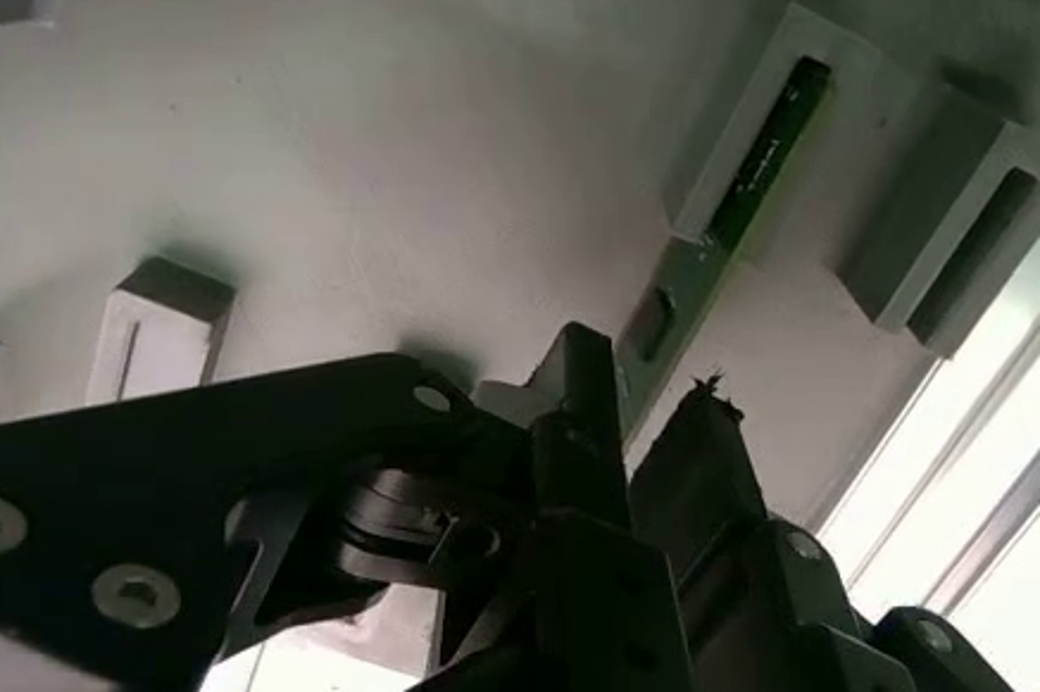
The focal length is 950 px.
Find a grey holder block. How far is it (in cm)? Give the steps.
Position in the image: (979, 189)
Edge pixels: (894, 328), (1008, 122)
Size in the image = √((1008 - 894)² + (328 - 122)²) = 235 px
Actual size ≈ 3.3 cm
Distance = focal length · actual size / size in the image = 950 · 3.3 / 235 = 13.3 cm
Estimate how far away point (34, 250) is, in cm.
16.4
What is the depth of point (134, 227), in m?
0.16
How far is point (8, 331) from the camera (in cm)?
17.2
